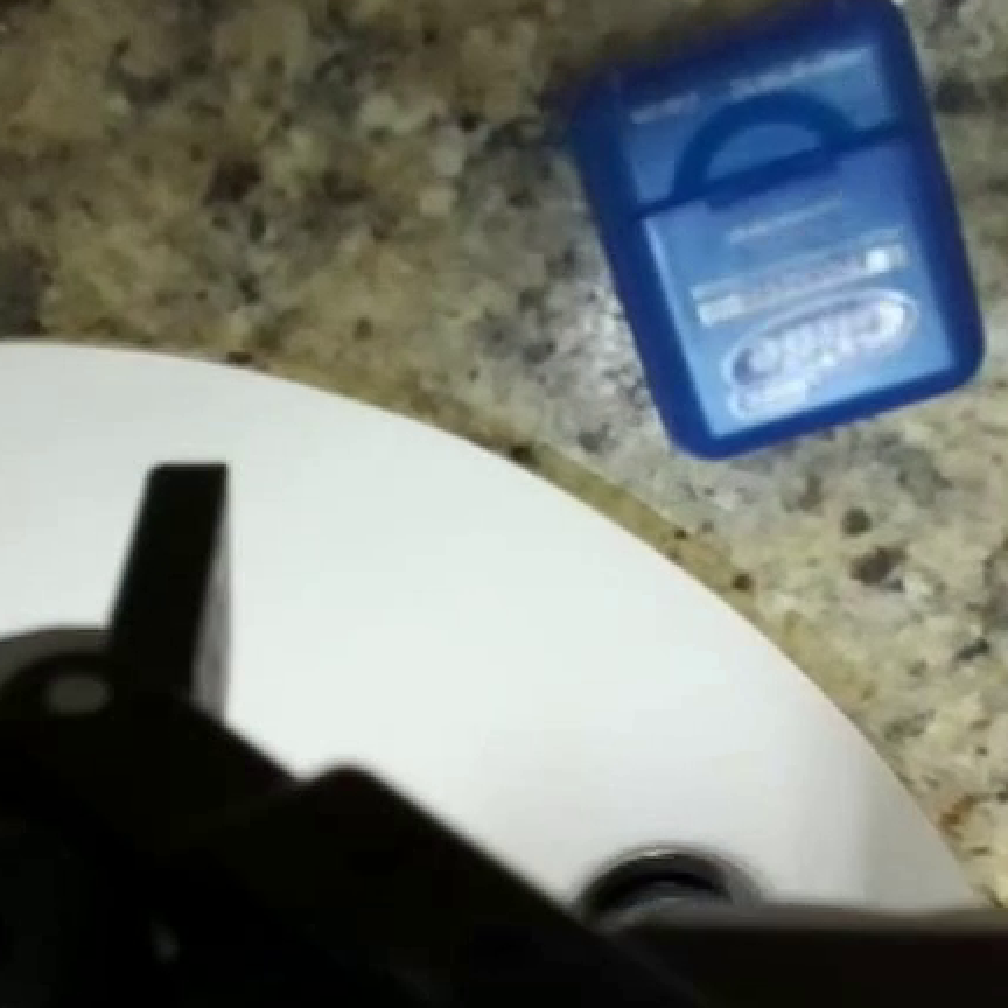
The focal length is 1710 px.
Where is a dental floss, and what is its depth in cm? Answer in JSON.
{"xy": [789, 222], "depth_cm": 19.8}
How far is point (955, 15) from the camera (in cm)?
20.5
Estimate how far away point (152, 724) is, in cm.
11.1
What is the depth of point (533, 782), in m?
0.408
